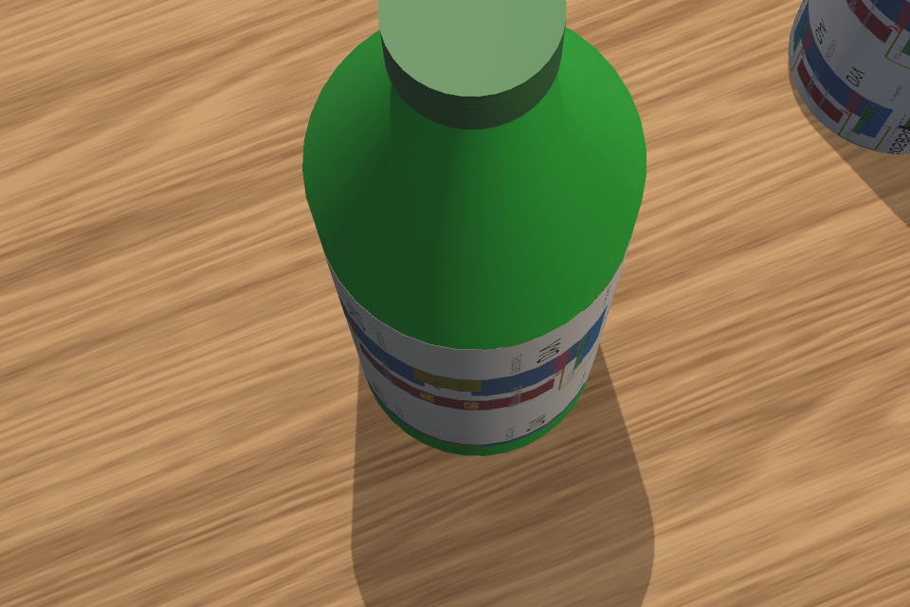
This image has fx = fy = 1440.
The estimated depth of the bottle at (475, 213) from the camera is 25.8 cm.
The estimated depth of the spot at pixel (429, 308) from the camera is 27.8 cm.
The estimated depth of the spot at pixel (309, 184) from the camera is 28.5 cm.
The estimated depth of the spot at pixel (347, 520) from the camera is 41.1 cm.
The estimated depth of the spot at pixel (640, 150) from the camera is 28.5 cm.
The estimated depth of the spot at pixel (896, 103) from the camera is 40.2 cm.
